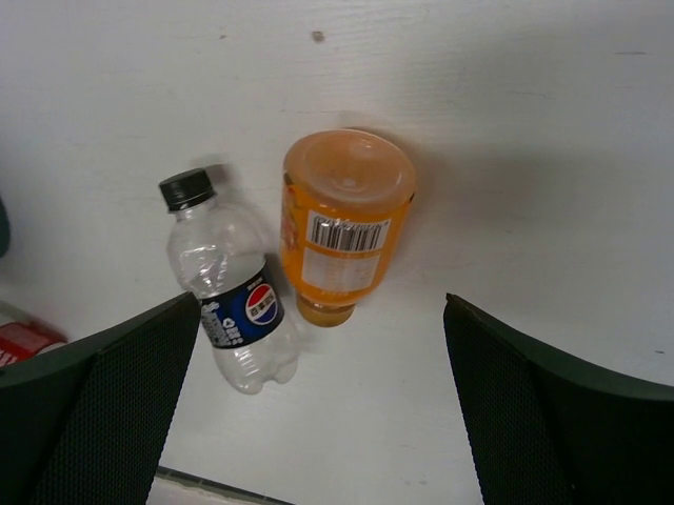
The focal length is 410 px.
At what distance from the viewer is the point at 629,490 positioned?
0.195ft

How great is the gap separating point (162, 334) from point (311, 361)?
233 mm

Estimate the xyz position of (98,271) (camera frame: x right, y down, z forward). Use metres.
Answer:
(-0.213, 0.012, 0.365)

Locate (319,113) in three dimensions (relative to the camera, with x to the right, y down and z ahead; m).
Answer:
(-0.010, -0.082, 0.232)

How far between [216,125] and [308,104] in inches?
2.50

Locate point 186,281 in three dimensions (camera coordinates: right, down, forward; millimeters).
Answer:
(-92, 14, 252)

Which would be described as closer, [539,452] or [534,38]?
[539,452]

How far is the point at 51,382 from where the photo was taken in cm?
7.4

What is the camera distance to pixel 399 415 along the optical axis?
344mm

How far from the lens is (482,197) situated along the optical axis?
22.9 cm

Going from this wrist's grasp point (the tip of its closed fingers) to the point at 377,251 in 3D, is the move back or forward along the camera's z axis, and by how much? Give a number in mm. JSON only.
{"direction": "forward", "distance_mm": 48}

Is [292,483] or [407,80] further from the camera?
[292,483]

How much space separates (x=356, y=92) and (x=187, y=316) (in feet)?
0.486

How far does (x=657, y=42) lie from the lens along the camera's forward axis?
173mm

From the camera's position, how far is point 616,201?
0.687ft

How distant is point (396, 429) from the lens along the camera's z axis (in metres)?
0.356

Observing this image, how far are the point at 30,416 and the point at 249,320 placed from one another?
0.195 m

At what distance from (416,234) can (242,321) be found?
0.400ft

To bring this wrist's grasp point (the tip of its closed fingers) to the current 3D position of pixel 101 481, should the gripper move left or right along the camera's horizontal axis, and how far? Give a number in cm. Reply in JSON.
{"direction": "left", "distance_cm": 4.6}

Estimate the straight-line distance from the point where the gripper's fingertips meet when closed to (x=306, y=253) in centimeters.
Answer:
5.5

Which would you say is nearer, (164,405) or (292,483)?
(164,405)

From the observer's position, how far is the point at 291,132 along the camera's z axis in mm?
243

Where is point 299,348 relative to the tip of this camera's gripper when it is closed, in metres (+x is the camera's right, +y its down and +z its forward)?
(-0.024, 0.056, 0.183)

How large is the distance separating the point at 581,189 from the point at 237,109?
0.646 feet

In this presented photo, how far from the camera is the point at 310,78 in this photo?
224mm

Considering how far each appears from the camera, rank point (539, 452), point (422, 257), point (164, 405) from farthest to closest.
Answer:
point (422, 257)
point (164, 405)
point (539, 452)

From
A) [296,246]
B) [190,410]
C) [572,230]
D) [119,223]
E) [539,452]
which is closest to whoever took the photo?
[539,452]
